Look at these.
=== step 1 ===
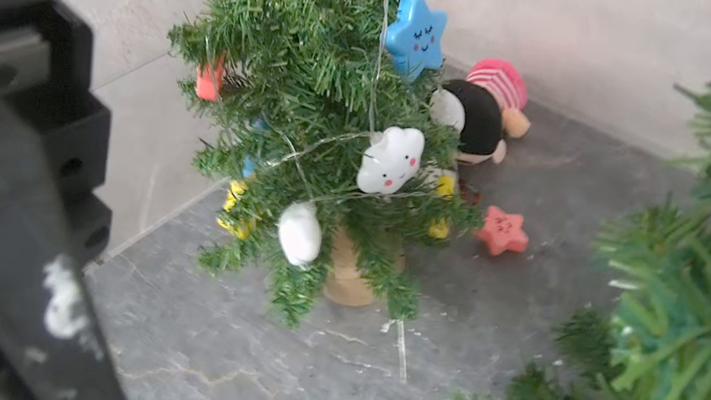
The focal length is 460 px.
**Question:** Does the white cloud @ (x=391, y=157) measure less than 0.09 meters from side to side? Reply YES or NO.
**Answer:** YES.

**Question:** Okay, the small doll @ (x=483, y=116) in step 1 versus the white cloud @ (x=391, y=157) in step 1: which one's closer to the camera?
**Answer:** It looks like the white cloud is nearer.

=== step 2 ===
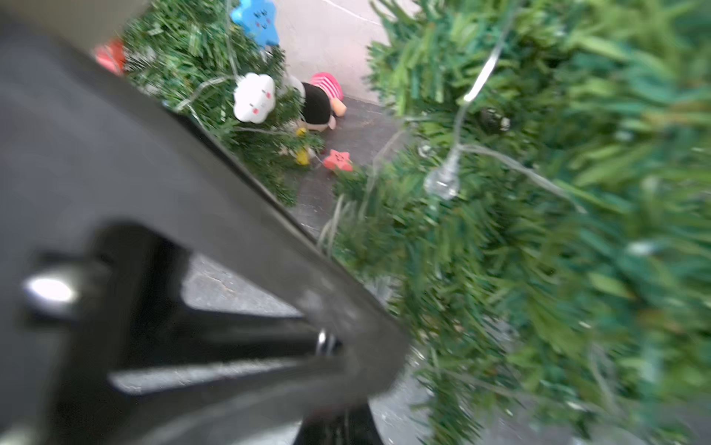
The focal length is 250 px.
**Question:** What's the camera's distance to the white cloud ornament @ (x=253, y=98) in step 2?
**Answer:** 0.262 meters, roughly.

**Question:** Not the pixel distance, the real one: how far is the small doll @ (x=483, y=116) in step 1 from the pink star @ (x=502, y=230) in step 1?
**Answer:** About 0.140 meters, straight-line.

